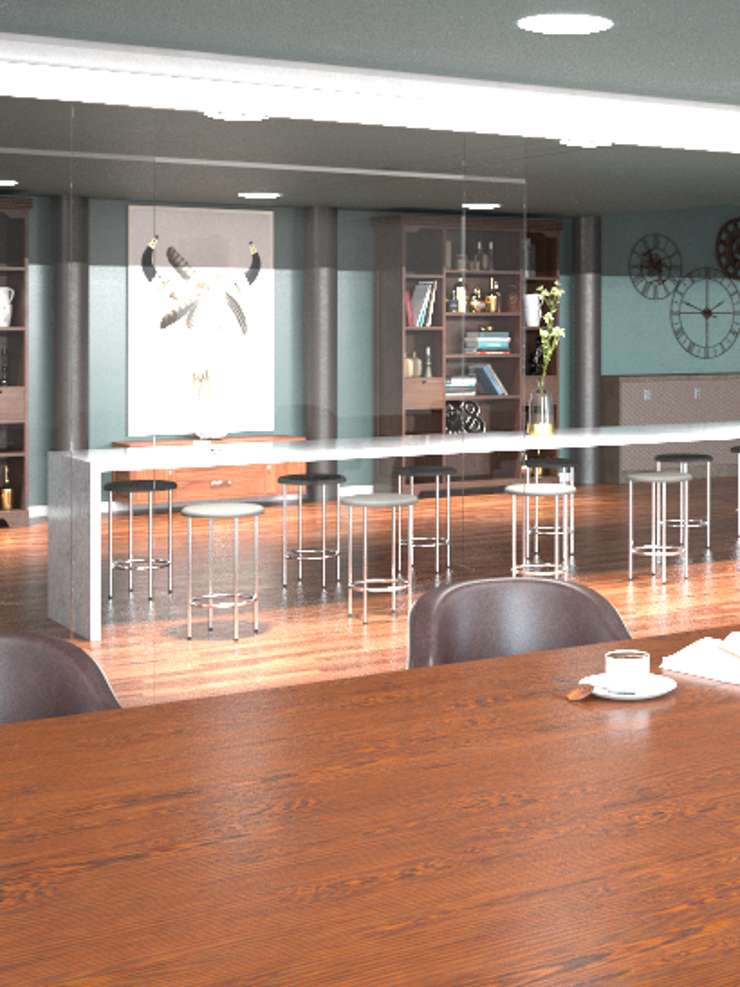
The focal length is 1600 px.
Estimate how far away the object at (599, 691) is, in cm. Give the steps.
Edges: (566, 693), (639, 692)
True size ≈ 10.9 cm
Size in the image = √((639 − 566)² + (693 − 692)²) = 73 px
Depth = focal length × true size / size in the image = 1600 × 10.9 / 73 = 238.9 cm
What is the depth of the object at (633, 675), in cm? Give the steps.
Edges: (578, 683), (676, 683)
True size ≈ 14.6 cm
Size in the image = 676 − 578 = 98 px
Depth = focal length × true size / size in the image = 1600 × 14.6 / 98 = 238.4 cm
